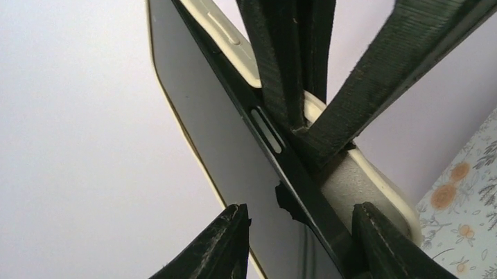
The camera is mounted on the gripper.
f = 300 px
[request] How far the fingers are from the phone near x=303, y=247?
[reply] 0.8 centimetres
